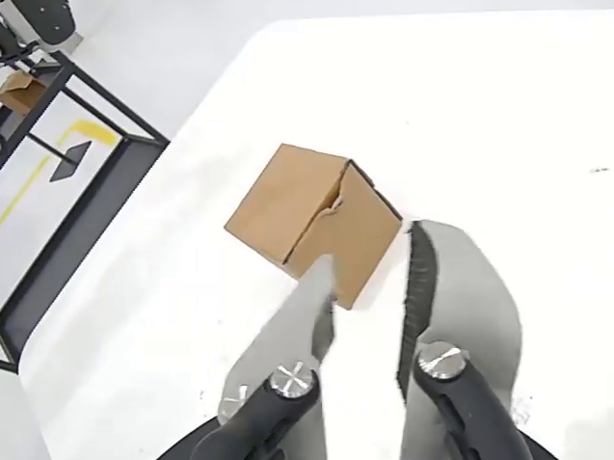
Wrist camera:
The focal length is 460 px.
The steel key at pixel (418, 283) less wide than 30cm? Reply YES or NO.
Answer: I can't find the steel key in this picture.
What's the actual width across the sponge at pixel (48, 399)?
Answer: No sponge in view, so I can't say.
